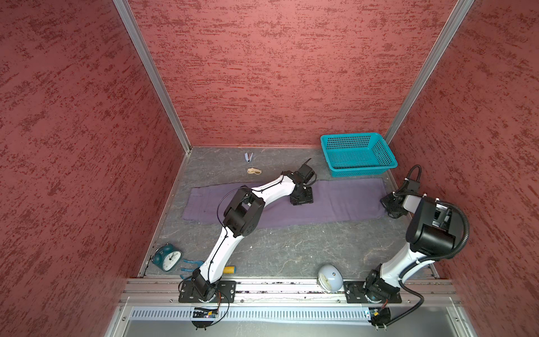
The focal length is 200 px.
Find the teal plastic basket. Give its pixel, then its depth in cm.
(357, 153), 121.4 cm
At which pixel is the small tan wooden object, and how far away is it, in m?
(251, 170), 1.104 m
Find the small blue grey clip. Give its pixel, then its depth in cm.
(248, 156), 117.1 cm
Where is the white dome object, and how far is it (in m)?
(329, 276), 0.716 m
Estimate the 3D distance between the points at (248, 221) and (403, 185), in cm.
64.5
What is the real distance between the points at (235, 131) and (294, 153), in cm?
36.9
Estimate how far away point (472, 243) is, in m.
0.701
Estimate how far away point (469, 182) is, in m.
0.712
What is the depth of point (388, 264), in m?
0.639
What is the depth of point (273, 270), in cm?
80.9
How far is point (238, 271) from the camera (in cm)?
80.4
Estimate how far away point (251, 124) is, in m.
1.131
